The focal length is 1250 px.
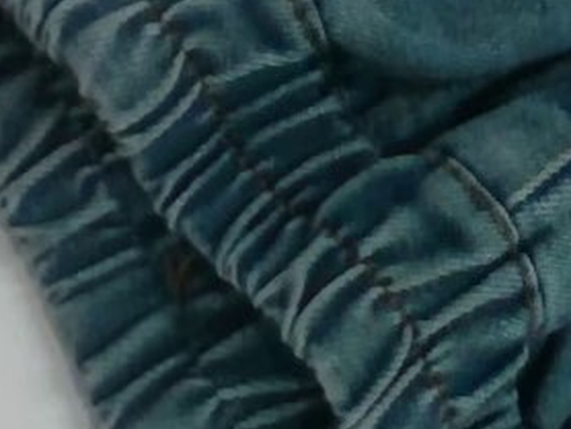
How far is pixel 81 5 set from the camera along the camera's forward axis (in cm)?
20.3

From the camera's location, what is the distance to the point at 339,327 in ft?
0.656

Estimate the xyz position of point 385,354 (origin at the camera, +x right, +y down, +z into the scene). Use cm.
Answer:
(1.6, 2.3, 20.1)

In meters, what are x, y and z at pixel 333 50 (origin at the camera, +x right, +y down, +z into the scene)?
(0.008, -0.028, 0.218)

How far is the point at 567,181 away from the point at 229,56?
2.54 inches

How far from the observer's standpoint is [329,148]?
0.217 metres

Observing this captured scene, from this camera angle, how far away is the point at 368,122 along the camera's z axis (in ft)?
0.743

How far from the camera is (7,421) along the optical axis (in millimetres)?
201

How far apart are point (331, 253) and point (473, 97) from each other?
49 millimetres

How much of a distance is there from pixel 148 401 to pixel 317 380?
1.10 inches

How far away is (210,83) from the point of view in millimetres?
207

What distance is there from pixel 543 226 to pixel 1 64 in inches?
3.77

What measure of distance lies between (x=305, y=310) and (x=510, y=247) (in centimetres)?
3.9

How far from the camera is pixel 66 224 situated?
204 millimetres

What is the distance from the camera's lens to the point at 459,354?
0.684 ft

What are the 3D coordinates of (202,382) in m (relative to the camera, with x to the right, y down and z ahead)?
(-0.014, 0.028, 0.205)

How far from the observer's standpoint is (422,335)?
0.205m

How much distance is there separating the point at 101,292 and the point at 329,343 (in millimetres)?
39
